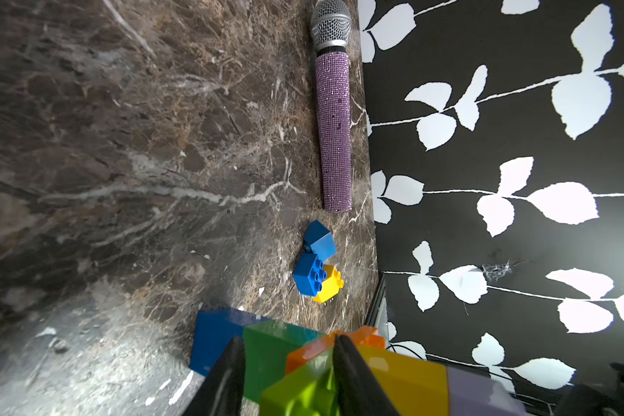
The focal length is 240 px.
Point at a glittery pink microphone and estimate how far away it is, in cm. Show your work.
Pixel: (331, 21)
Endpoints: (317, 106), (349, 106)
Size in pixels = 349 - 317 = 32 px
Physical size ≈ 4.0 cm
Depth = focal length × physical size / size in pixels = 240 × 4.0 / 32 = 30.0 cm
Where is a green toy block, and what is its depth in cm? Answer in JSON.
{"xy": [300, 406], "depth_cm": 7.2}
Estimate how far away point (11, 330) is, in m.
0.088
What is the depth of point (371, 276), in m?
0.581
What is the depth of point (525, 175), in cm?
51.1
